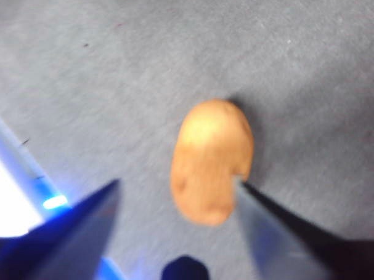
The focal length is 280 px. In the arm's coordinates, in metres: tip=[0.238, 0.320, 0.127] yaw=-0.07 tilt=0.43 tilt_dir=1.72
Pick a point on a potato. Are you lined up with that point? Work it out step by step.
Potato: at (212, 160)
Where the gripper would land: (189, 171)
Offset right in the image ≈ 0.016 m
Offset up in the image ≈ 0.009 m
Image right, in the arm's axes = (cos(yaw), sin(yaw)) = (cos(-0.07), sin(-0.07)) = (0.998, -0.070)
Image up, in the arm's axes = (-sin(yaw), cos(yaw)) = (0.070, 0.998)
Move = offset right × image right + offset up × image up = 0.016 × (0.998, -0.070) + 0.009 × (0.070, 0.998) = (0.017, 0.008) m
Target = tip + move = (0.238, 0.320) + (0.017, 0.008) = (0.255, 0.328) m
Distance to move = √(0.017² + 0.008²) = 0.019 m
Lined up (within 0.02 m)? 0.019 < 0.02, so yes
